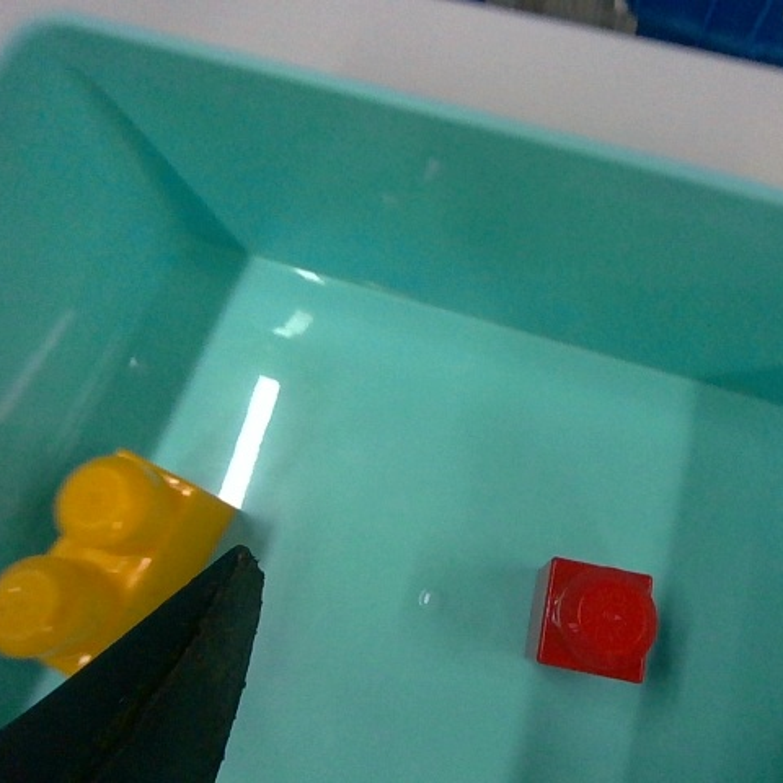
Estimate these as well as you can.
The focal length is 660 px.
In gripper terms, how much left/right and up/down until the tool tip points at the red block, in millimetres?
right by 26; down by 67
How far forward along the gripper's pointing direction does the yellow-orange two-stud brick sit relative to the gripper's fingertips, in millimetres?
65
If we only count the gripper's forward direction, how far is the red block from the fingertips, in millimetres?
48
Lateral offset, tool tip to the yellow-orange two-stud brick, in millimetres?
left by 119
